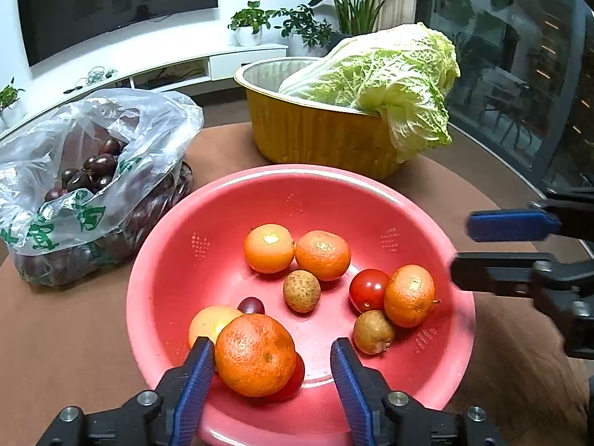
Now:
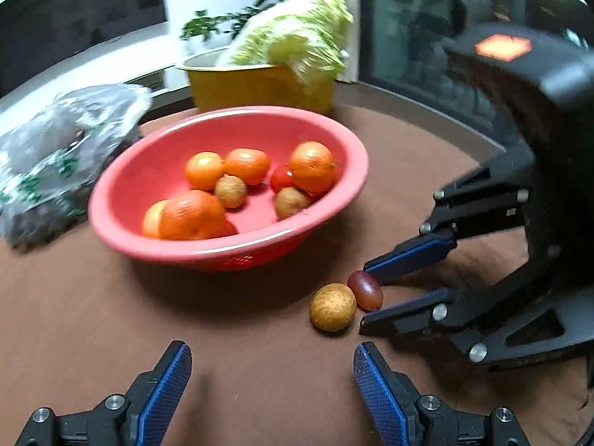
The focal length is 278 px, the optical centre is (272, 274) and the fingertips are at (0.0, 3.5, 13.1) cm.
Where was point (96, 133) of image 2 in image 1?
[130, 169]
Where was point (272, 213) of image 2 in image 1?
[347, 327]
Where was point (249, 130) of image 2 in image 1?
[329, 205]
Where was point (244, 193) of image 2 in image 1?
[318, 298]
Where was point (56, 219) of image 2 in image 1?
[77, 267]
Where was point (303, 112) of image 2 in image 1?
[397, 195]
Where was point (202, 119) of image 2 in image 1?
[270, 174]
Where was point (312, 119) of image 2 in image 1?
[409, 214]
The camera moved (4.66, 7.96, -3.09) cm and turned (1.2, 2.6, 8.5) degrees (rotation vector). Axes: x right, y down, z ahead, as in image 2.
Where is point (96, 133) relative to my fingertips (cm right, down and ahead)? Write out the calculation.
Same point in image 1: (130, 169)
Lens distortion: too large to triangulate
Depth by eye ≈ 20.0 cm
Right of the camera ≈ -16.7 cm
Down from the camera ≈ -13.3 cm
From the fingertips = (right, down, depth) − fingertips = (-16.7, -13.3, 20.0) − (0.0, 3.5, 13.1) = (-16.7, -16.8, 6.9) cm
Would closing now pinch that exact spot? no
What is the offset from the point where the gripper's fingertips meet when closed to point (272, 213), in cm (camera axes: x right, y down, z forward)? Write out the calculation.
Same point in image 1: (347, 327)
Lens distortion: small
Corrected for the turn = (347, 327) rotated by (-1.2, -2.6, -8.5) degrees = (341, 322)
Shift in y = 322 − 213 = 109 px
Pixels from centre = 322 − 274 = 48 px
Depth = (focal length × move down − pixels from centre × move ahead) ÷ shift = (278 × 7.96 − 48 × (-3.09)) ÷ 109 = (2212.88 − (-148.32)) ÷ 109 = 2361.2 ÷ 109 = 21.7 cm
Right of the camera = (x − centre x) × depth ÷ focal length = (272 − 272) × 21.7 ÷ 278 = 0.0 cm
Down from the camera = (y − centre y) × depth ÷ focal length = (213 − 274) × 21.7 ÷ 278 = -4.8 cm
From the fingertips = (right, down, depth) − fingertips = (0.0, -4.8, 21.7) − (0.0, 3.5, 13.1) = (0.0, -8.3, 8.6) cm
Would closing now pinch that exact spot? no
